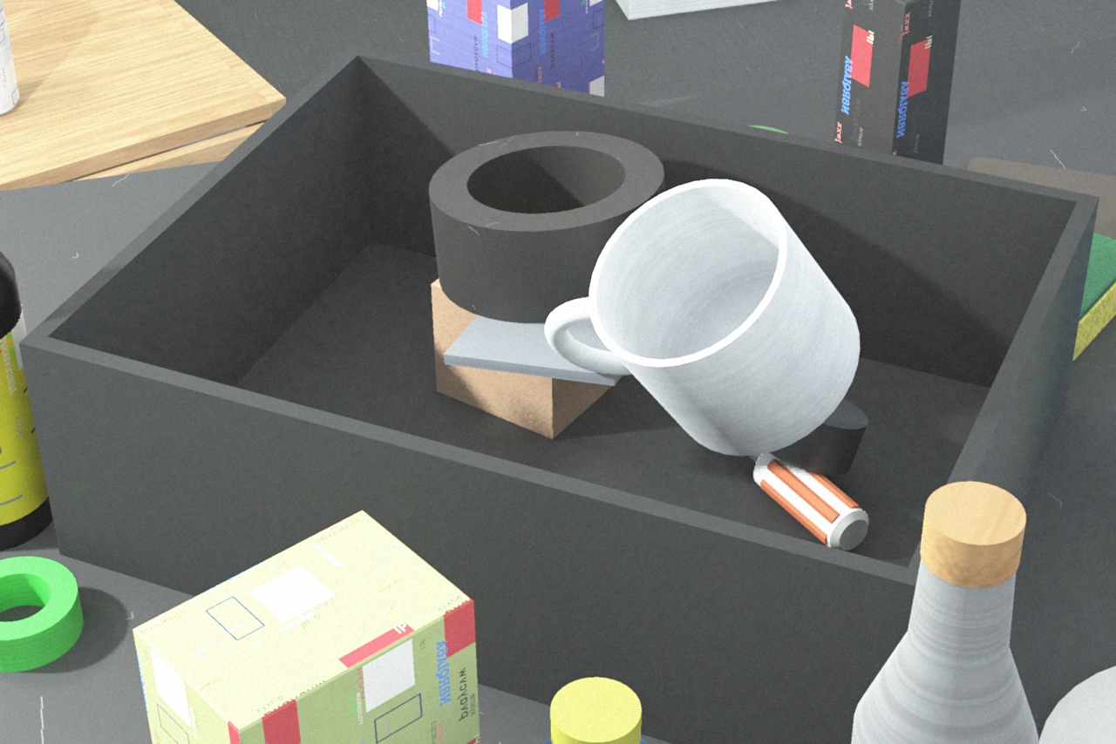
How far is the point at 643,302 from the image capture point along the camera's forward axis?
91.7 centimetres

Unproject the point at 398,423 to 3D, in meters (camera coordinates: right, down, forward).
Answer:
(-0.080, 0.026, 1.054)

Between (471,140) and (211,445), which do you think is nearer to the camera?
(211,445)

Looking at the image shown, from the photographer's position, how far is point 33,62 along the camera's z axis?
210.3 centimetres

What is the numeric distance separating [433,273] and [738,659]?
393 mm

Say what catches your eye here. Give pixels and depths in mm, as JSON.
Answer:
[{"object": "screwdriver", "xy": [813, 502], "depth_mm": 968}]

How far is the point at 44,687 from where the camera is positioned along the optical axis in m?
0.910

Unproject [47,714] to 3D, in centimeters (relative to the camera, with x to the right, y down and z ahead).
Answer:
(-21.6, 14.5, 89.7)

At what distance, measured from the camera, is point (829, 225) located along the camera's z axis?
3.475 ft

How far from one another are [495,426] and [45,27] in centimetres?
127.5

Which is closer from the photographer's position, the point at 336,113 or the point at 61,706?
the point at 61,706

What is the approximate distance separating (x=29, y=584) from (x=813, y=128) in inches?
22.86

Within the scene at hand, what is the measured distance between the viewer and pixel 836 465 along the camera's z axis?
38.59 inches

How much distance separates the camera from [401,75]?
44.00 inches

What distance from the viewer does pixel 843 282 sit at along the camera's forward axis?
1.075 meters

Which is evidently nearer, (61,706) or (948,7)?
(61,706)

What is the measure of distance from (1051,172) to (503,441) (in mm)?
398

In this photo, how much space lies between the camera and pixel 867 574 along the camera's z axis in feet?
2.574
